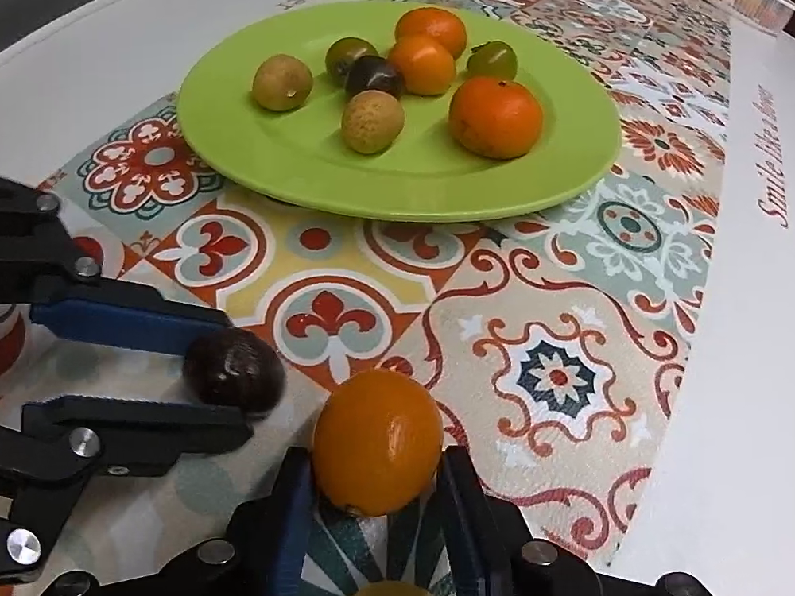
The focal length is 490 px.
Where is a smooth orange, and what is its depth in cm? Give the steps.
Location: (378, 445)
Endpoints: (357, 516), (396, 372)
Size in pixels = sqrt((396 - 357)**2 + (516 - 372)**2) = 149 px
Real size ~ 3.7 cm
Depth = focal length * real size / size in pixels = 490 * 3.7 / 149 = 12.2 cm
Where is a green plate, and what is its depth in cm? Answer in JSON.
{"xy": [568, 171], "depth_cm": 18.1}
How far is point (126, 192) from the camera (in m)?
0.195
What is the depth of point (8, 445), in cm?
7.6
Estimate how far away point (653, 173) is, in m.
0.219
